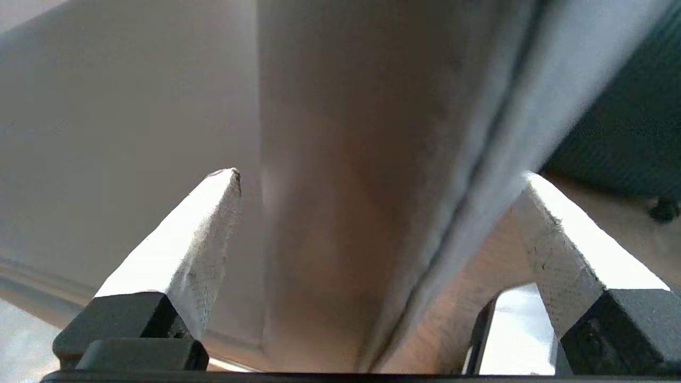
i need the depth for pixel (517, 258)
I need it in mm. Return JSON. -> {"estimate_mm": 816}
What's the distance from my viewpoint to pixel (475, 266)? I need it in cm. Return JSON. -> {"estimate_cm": 80.6}
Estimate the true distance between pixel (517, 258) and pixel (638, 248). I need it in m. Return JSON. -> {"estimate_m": 0.302}
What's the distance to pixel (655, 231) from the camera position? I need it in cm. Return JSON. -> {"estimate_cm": 85.5}
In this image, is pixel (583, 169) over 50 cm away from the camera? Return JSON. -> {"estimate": true}
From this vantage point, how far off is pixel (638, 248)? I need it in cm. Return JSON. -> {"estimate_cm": 82.7}
